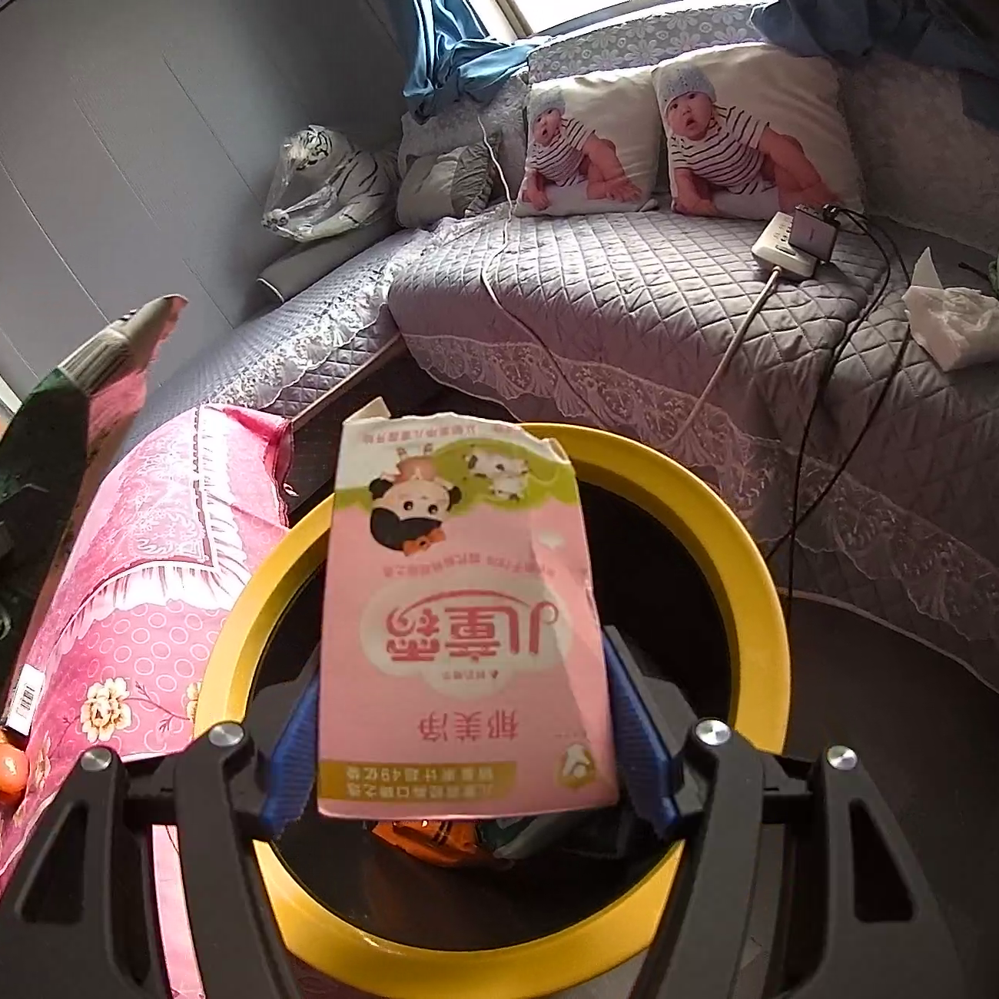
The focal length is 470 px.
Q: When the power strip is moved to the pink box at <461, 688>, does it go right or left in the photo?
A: left
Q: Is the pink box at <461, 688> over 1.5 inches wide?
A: yes
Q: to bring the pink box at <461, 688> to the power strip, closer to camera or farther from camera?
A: farther
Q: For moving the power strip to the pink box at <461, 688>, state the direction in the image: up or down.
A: down
